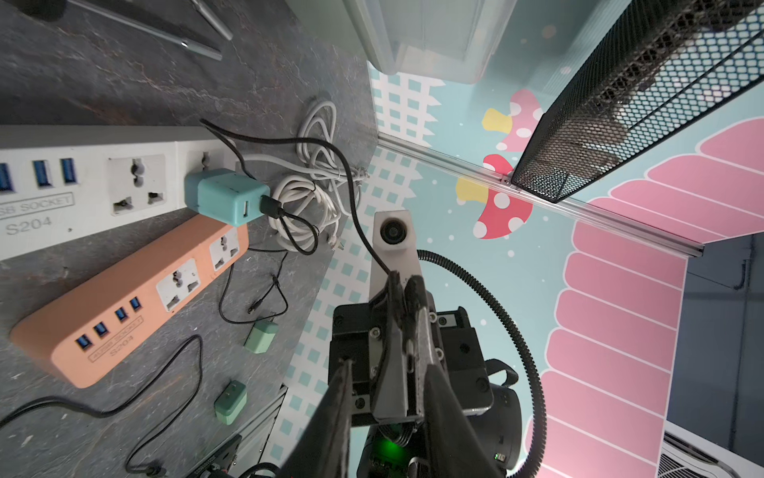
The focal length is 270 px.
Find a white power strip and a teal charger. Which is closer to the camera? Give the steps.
White power strip: pixel (82, 186), depth ~ 14.2 cm
Teal charger: pixel (225, 197), depth ~ 19.3 cm
Depths: 14.2 < 19.3
Answer: white power strip
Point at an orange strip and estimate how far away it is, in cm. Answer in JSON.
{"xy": [124, 315], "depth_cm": 18.8}
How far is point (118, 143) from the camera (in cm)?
15.0
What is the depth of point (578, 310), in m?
0.728
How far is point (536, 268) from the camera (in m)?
0.760
